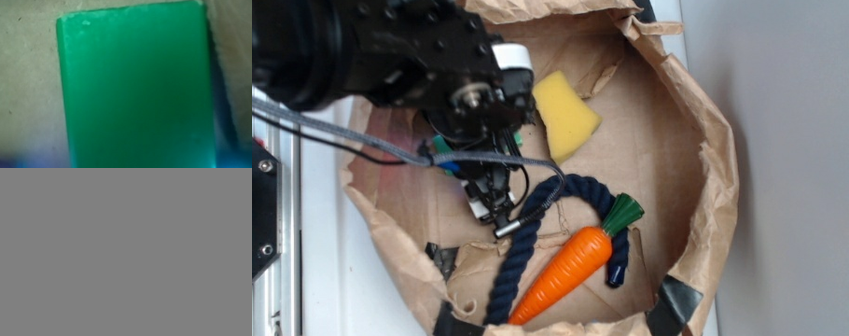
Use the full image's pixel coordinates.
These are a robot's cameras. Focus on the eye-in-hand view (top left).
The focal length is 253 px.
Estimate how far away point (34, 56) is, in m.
0.063
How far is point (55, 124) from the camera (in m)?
0.063
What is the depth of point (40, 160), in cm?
6.4
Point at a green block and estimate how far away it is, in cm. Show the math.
Pixel: (137, 130)
Endpoints: (69, 145), (214, 131)
Size in pixels = √((214 - 69)² + (145 - 131)²) = 146 px
Real size ≈ 3.3 cm
Distance = focal length · real size / size in pixels = 253 · 3.3 / 146 = 5.7 cm
